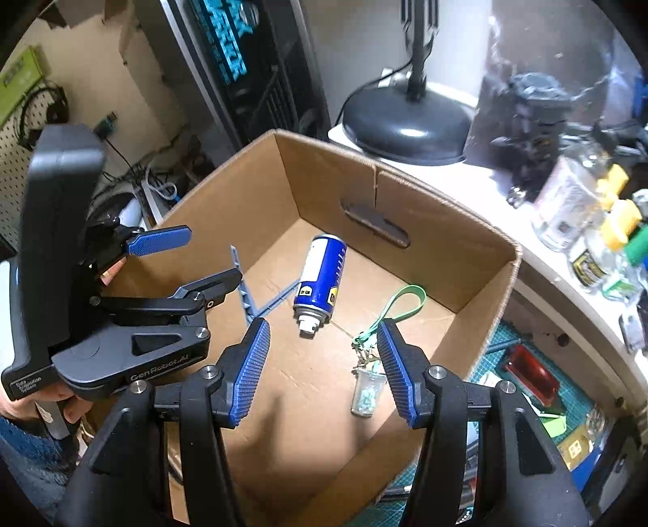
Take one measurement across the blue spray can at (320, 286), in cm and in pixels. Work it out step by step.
True size ≈ 4.3 cm
Opposite edges: (299, 281), (338, 291)
Apparent size = √((338 − 299)² + (291 − 281)²) = 40 px
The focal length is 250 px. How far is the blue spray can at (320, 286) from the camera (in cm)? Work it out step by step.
Distance = focal length × true size ÷ apparent size = 250 × 4.3 ÷ 40 = 26.9 cm
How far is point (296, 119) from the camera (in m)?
0.31
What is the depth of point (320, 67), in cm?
35.0
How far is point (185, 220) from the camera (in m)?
0.22
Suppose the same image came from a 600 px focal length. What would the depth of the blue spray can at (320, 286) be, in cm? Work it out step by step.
Distance = focal length × true size ÷ apparent size = 600 × 4.3 ÷ 40 = 64.5 cm
